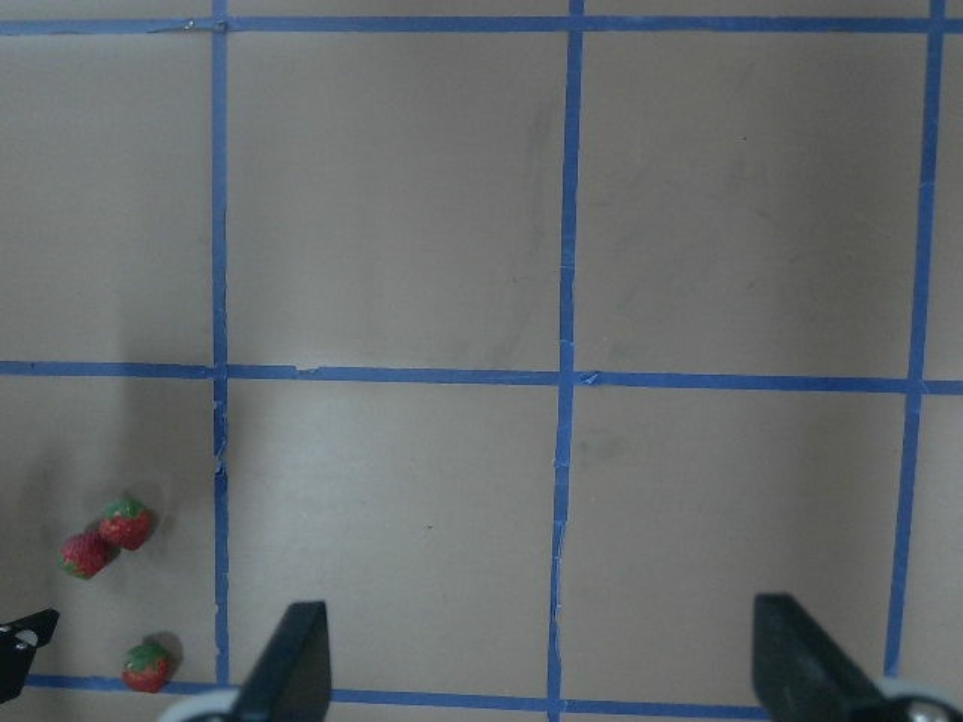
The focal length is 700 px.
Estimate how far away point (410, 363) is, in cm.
48.6
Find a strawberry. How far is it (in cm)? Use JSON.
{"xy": [125, 525], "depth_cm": 47.6}
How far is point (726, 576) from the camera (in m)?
0.489
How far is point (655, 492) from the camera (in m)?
0.486
